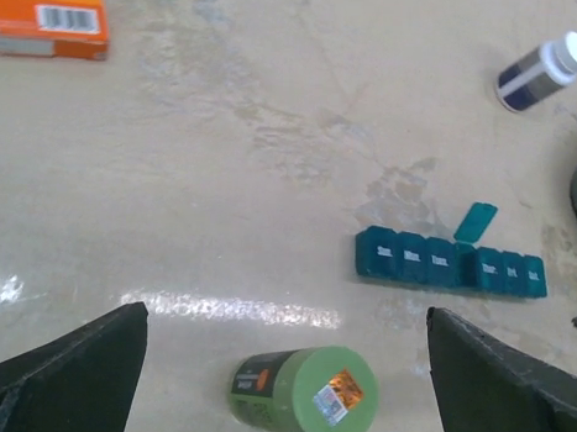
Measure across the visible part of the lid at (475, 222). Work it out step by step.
Real size ≈ 3.9 cm
Edges: (463, 242), (487, 204)
Apparent size = √((487 - 463)² + (242 - 204)²) = 45 px
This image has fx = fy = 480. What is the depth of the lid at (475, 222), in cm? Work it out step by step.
Depth = focal length × real size / apparent size = 480 × 3.9 / 45 = 41.6 cm
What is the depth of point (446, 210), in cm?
45.3
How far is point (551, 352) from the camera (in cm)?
46.8
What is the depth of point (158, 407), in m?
0.300
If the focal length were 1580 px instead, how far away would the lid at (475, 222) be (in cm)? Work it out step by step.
Depth = focal length × real size / apparent size = 1580 × 3.9 / 45 = 136.9 cm
